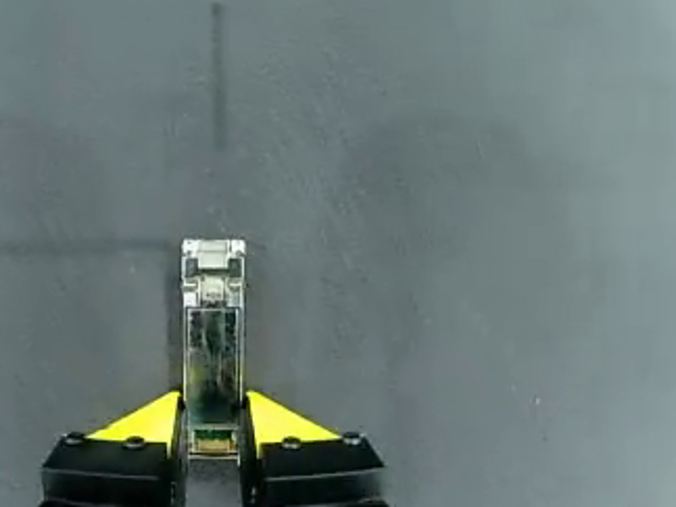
- further back: the optical module seen at <213, 330> or the surface at <526, 355>: The surface at <526, 355>
- camera depth of the surface at <203, 412>: 10 centimeters
- distance from camera to the surface at <19, 176>: 9 centimeters
- depth to the surface at <270, 328>: 11 centimeters
- the surface at <541, 243> depth: 13 centimeters
